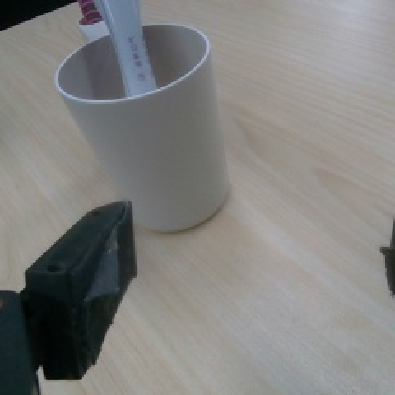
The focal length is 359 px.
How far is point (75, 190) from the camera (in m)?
0.26
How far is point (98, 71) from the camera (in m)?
0.20
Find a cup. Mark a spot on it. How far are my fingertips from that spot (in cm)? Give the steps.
Where the fingertips would meet: pixel (256, 218), depth ≈ 11.2 cm
Cup: pixel (148, 140), depth ≈ 16.5 cm
Forward = object depth − fingertip depth = 16.5 − 11.2 = 5.3 cm
Right of the fingertips ≈ -4.5 cm
Down from the fingertips ≈ -3.3 cm
Total distance = √(forward² + right² + down²) = √(5.3² + (-4.5)² + (-3.3)²) = 7.7 cm
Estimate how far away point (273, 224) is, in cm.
21.5
